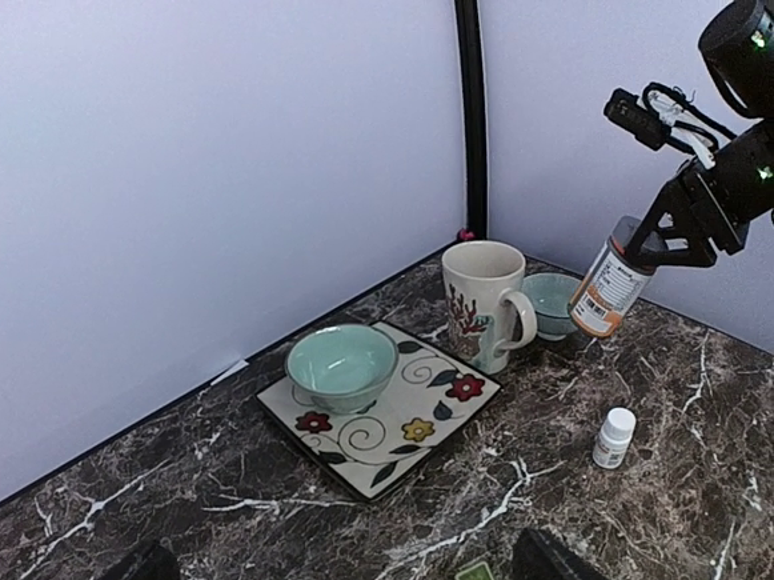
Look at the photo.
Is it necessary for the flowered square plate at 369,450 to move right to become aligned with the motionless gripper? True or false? false
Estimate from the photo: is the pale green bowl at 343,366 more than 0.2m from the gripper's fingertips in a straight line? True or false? true
